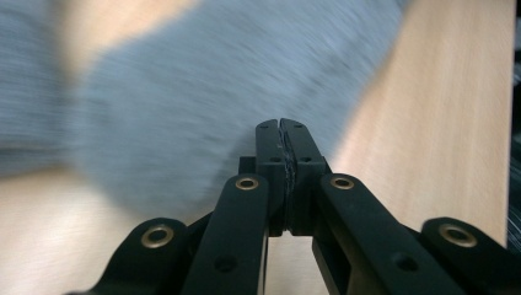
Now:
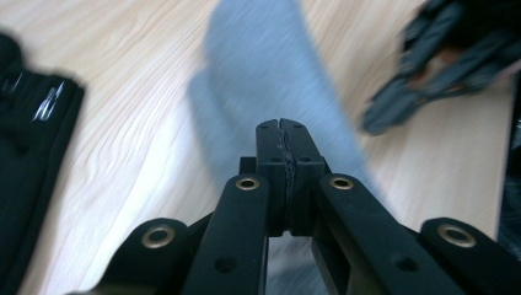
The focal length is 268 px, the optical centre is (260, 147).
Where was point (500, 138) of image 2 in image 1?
[503, 81]
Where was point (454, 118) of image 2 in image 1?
[443, 57]
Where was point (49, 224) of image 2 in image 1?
out of view
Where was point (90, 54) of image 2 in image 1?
out of view
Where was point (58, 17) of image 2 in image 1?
out of view
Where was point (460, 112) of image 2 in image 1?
[450, 48]
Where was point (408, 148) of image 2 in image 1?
[384, 104]
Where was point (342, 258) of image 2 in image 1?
on the gripper
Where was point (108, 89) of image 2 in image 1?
out of view
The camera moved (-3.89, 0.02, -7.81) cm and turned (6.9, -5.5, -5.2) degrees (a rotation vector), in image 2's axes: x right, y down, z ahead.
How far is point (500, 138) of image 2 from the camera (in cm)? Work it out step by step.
In image 1: (503, 81)
Lens distortion: small
Without the rotation = (503, 81) rotated by (-6.9, 5.5, 5.2) degrees = (553, 135)
Disparity in x = 553 - 500 = 53 px
Pixels from centre = 553 - 260 = 293 px
Depth = (focal length * move right - pixels from centre * move ahead) / disparity = (268 * (-3.89) - 293 * (-7.81)) / 53 = (-1042.52 - (-2288.33)) / 53 = 1245.81 / 53 = 23.5 cm
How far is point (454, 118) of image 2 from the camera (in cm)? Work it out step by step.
In image 1: (443, 57)
Lens distortion: small
Without the rotation = (443, 57) rotated by (-6.9, 5.5, 5.2) degrees = (484, 105)
Disparity in x = 484 - 454 = 30 px
Pixels from centre = 484 - 260 = 224 px
Depth = (focal length * move right - pixels from centre * move ahead) / disparity = (268 * (-3.89) - 224 * (-7.81)) / 30 = (-1042.52 - (-1749.44)) / 30 = 706.92 / 30 = 23.6 cm
